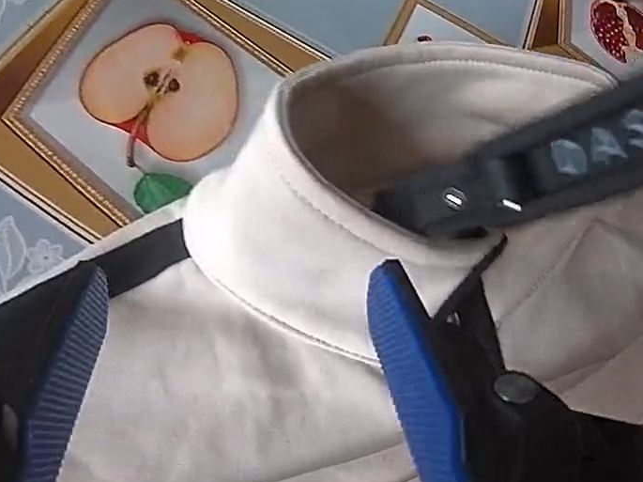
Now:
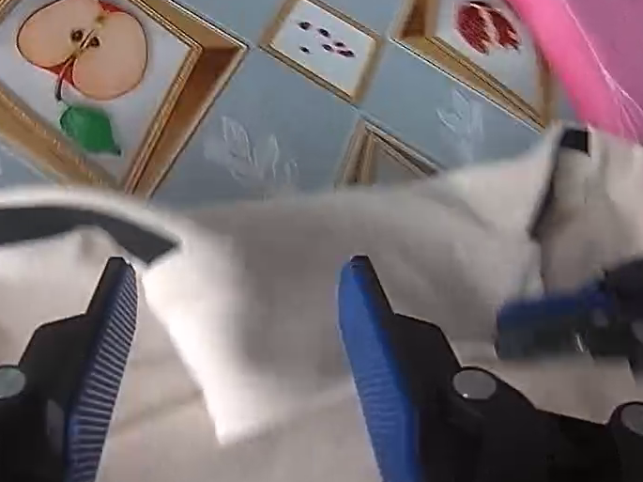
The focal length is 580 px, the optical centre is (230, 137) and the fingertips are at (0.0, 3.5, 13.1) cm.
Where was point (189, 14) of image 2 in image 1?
[287, 38]
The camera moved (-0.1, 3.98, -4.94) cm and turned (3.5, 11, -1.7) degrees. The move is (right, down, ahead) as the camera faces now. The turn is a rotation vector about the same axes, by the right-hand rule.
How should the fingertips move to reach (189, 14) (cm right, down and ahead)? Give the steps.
Same point in image 1: (287, 38)
Lens distortion: small
Corrected for the turn = (287, 38) rotated by (-3.5, -11, 1.7) degrees = (178, 74)
Disparity in y = 74 − 14 = 60 px
Pixels from centre = 74 − 137 = -63 px
Depth = (focal length × move down − pixels from centre × move ahead) / disparity = (580 × 3.98 − (-63) × (-4.94)) / 60 = (2308.4 − 311.22) / 60 = 1997.18 / 60 = 33.3 cm
Right of the camera = (x − centre x) × depth / focal length = (189 − 230) × 33.3 / 580 = -2.4 cm
Down from the camera = (y − centre y) × depth / focal length = (14 − 137) × 33.3 / 580 = -7.1 cm
Offset = (right, down, depth) − fingertips = (-2.4, -7.1, 33.3) − (0.0, 3.5, 13.1) = (-2.4, -10.6, 20.2) cm
Between the fingers? no
